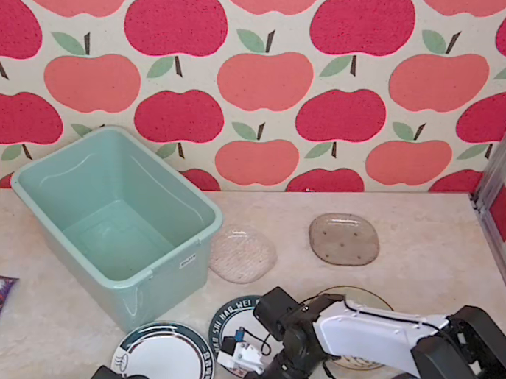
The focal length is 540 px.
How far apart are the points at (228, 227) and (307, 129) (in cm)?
26.6
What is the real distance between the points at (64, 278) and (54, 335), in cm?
12.6
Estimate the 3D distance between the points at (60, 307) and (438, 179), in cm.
89.0
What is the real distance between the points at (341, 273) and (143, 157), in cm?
46.3
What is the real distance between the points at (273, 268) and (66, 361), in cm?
44.0
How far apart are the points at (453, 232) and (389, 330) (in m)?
0.674
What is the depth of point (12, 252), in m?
1.135
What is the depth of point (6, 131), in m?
1.145
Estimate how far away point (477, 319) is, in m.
0.549
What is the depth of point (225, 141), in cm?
118.1
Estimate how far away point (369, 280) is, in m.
1.087
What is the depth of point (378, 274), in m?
1.097
